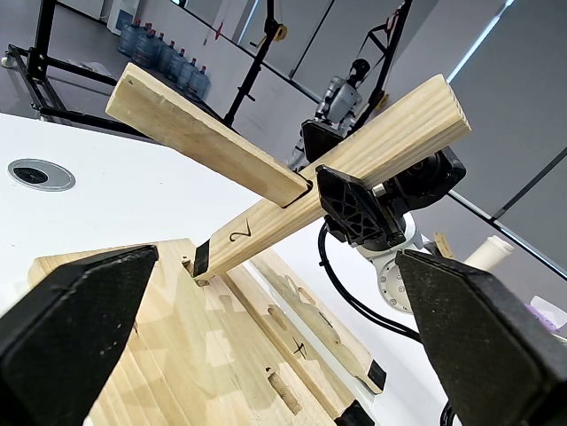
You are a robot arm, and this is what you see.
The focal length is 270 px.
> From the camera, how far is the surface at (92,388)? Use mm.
Close to 67 mm.
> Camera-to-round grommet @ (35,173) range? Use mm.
Somewhere near 297 mm.
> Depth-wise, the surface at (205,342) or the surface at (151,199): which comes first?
The closer one is the surface at (205,342).
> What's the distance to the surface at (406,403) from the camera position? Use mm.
Its depth is about 347 mm.
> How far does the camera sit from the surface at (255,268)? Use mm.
382 mm, roughly.
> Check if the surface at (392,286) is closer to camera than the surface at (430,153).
No
